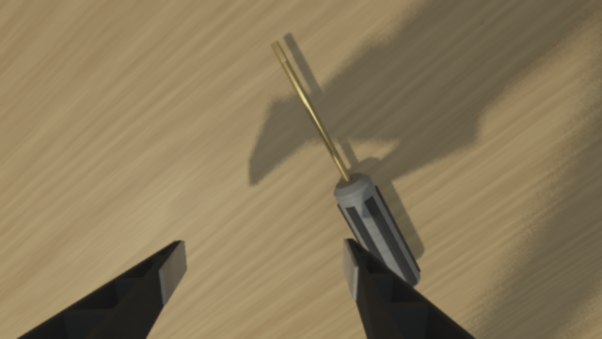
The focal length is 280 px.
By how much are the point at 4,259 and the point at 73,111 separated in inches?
4.14

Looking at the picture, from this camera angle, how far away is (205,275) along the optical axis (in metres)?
0.18

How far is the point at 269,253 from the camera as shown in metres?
0.17

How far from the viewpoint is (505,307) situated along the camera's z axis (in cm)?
18.9

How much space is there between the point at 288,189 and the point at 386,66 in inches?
3.38

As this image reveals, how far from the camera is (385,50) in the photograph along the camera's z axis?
0.15 metres

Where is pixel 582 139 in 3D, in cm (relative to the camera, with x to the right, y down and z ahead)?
(16.1, -1.7, 16.2)

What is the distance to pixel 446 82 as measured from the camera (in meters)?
0.15

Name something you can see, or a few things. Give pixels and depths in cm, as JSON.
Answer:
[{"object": "screwdriver", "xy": [360, 199], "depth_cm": 14.3}]

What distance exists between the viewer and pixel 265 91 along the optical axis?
0.15 metres

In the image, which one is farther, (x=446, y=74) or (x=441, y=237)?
(x=441, y=237)

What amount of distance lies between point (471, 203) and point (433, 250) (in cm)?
3.7

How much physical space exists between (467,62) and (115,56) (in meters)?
0.18

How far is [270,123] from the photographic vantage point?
0.15 meters

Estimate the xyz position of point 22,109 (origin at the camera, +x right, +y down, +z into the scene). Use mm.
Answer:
(-148, -32, 150)

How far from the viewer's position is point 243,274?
7.00 inches
